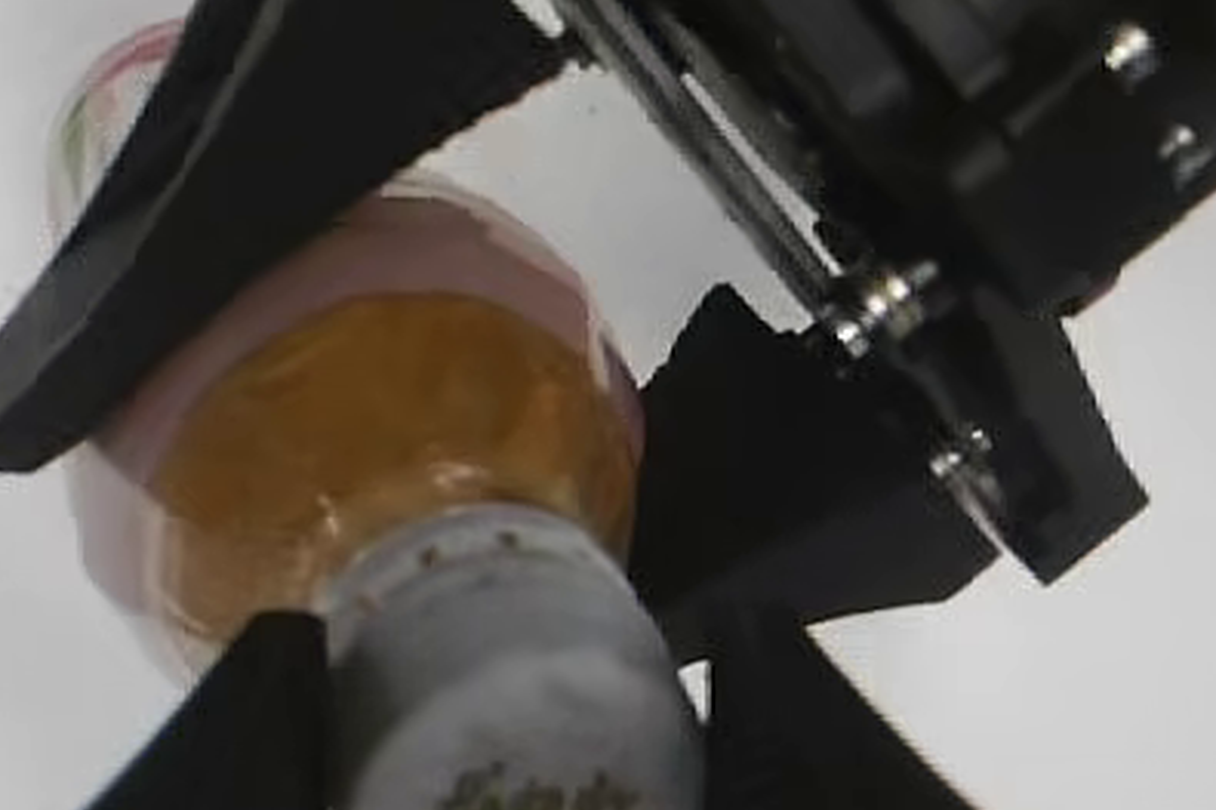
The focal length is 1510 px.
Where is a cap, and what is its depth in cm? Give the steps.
Location: (512, 728)
Edges: (333, 739), (693, 715)
Apparent size = √((693 − 333)² + (739 − 715)²) = 361 px
Real size ≈ 2.6 cm
Distance from the camera = focal length × real size ÷ apparent size = 1510 × 2.6 ÷ 361 = 10.9 cm
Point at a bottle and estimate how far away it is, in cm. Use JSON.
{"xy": [389, 445], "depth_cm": 14.1}
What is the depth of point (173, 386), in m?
0.145
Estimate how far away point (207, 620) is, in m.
0.145
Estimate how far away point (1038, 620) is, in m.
0.411
